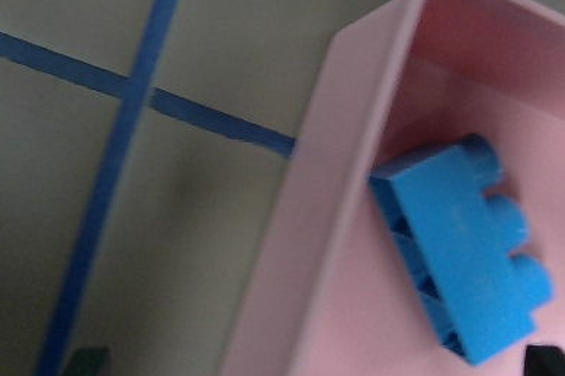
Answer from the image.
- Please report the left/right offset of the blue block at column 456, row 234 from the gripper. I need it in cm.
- right 7.0 centimeters
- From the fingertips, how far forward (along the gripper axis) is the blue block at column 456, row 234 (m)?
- 0.139 meters
